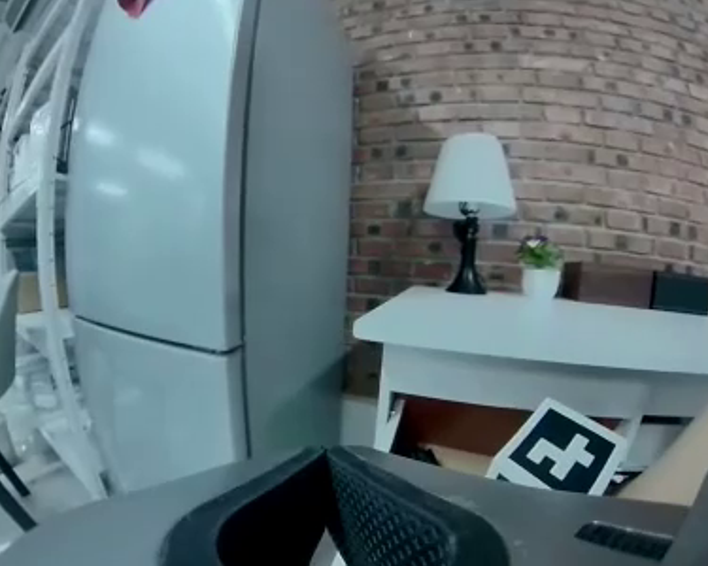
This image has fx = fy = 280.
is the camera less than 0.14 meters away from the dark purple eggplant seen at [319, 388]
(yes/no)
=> no dark purple eggplant visible
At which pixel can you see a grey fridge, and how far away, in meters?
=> [197, 185], 0.327 meters
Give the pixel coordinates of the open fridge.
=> not found
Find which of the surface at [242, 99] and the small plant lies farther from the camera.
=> small plant
